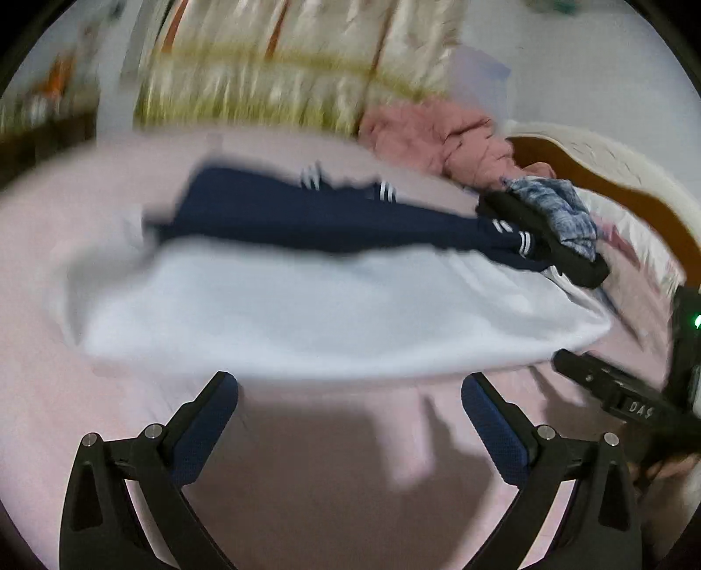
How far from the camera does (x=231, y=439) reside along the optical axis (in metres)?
0.10

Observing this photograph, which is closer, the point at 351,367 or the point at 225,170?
the point at 351,367

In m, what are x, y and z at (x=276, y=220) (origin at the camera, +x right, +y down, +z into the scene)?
(-0.055, -0.056, 0.190)

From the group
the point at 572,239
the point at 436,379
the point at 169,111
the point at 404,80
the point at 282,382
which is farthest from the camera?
the point at 404,80

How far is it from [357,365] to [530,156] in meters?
1.46

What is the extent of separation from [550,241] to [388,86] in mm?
1127

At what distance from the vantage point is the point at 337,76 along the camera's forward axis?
0.91 metres

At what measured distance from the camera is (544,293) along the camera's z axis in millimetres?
279

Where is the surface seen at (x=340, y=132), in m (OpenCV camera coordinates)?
(-0.046, -0.768, 1.108)

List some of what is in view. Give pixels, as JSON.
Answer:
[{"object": "pink bed", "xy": [57, 421]}]

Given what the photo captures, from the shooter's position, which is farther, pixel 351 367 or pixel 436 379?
pixel 436 379

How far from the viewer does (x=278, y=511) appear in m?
0.08

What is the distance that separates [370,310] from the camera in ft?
0.59

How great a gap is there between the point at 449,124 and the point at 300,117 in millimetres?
688

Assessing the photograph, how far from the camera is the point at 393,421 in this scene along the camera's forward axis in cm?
13.3

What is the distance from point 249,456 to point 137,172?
0.53 m

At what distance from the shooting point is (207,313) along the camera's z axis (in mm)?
142

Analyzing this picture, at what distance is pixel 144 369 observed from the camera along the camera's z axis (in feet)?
0.36
